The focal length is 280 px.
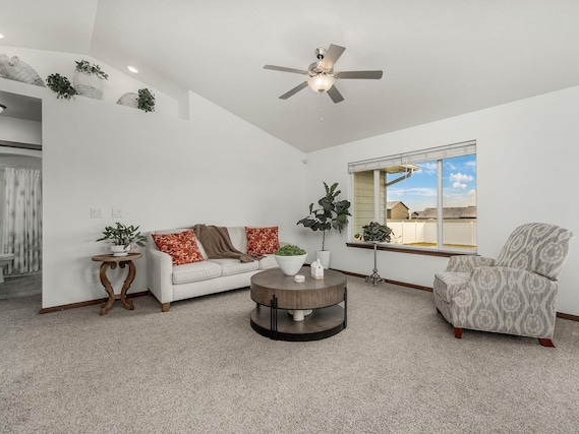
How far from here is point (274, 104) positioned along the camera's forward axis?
183 inches

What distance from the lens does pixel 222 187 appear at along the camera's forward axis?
515 centimetres

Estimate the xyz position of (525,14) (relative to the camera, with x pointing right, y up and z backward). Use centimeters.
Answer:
(202, 173, -235)

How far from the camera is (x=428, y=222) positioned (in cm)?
450

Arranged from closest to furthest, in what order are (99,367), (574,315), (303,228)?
(99,367) → (574,315) → (303,228)

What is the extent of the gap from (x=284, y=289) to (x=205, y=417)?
1187mm

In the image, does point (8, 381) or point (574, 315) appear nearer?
point (8, 381)

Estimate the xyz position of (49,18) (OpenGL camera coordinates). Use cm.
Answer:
(-268, 222, -329)

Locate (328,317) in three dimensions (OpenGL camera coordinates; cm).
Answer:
(41, -106, -299)

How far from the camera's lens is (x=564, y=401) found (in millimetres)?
1688

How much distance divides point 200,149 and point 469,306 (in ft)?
14.4

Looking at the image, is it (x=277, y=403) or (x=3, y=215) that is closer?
(x=277, y=403)

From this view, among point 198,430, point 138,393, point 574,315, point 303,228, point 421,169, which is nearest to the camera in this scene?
point 198,430

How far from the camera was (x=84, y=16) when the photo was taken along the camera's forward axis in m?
3.35

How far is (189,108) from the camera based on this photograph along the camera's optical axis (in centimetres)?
476

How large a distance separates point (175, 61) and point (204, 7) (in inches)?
48.7

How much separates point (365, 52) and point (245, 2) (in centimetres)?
134

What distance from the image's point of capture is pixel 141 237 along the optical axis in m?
3.89

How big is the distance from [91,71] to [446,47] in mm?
4401

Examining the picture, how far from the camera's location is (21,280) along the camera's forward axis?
5.08 m

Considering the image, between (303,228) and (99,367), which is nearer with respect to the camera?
(99,367)

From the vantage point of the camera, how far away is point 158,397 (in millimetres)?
1848

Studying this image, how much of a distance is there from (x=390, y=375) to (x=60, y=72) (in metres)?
5.44
